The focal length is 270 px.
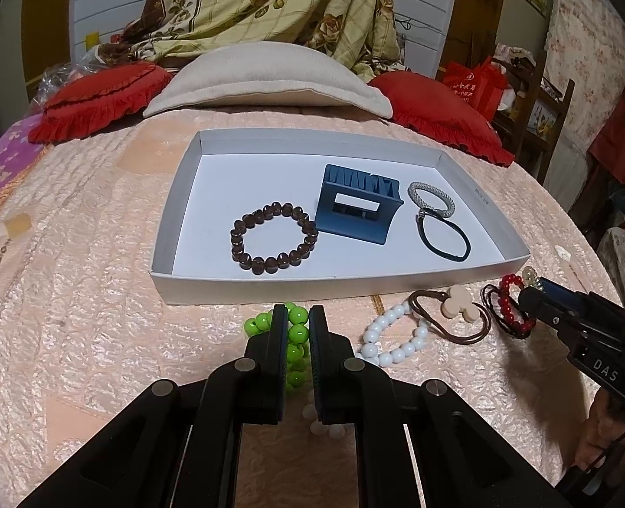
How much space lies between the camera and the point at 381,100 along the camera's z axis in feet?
1.342

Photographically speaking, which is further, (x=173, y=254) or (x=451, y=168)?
(x=451, y=168)

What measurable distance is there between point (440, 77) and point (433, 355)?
1.455 m

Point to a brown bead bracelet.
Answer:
[274,238]

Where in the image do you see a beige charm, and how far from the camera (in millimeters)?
(457, 308), 185 millimeters

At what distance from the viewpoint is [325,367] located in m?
0.078

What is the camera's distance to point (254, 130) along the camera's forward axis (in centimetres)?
27.9

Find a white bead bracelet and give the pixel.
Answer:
[390,332]

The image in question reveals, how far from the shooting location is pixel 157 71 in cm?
36.1

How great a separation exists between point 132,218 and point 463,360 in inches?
11.62

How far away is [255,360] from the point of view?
0.080 meters

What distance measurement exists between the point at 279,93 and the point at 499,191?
400mm

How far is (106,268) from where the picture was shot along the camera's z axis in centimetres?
16.1

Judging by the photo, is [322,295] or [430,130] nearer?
[322,295]

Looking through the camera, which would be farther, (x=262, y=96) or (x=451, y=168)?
(x=262, y=96)

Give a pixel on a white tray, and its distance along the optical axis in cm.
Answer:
(178, 210), 19.8 cm

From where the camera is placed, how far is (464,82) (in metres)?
0.924

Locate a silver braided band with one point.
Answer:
(431, 199)

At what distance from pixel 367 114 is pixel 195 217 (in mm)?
380

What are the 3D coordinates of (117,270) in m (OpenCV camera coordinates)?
(-0.147, 0.013, 0.163)

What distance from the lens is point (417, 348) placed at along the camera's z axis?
0.534 feet

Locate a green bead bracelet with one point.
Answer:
[298,336]

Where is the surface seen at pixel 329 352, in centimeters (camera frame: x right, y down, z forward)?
(0.6, 3.3, 8.4)
